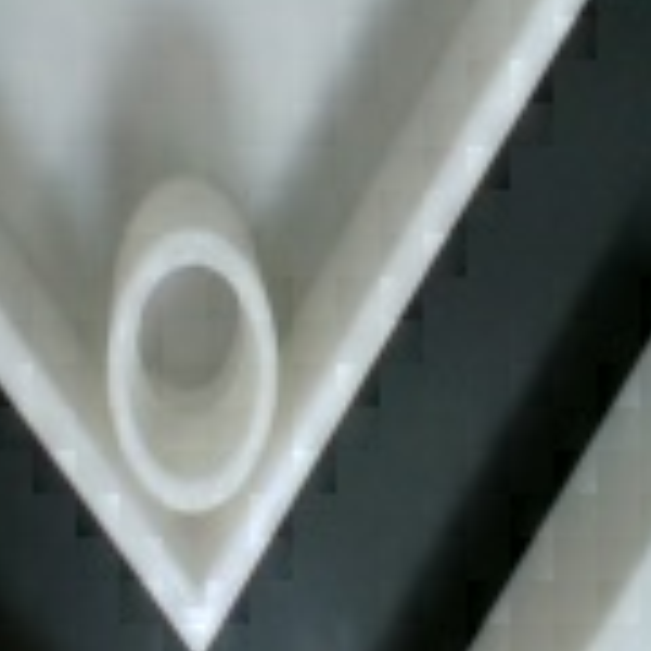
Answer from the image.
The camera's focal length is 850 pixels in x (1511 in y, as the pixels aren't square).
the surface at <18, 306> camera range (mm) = 160
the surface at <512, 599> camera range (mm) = 209
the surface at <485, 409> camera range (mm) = 207
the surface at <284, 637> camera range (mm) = 208
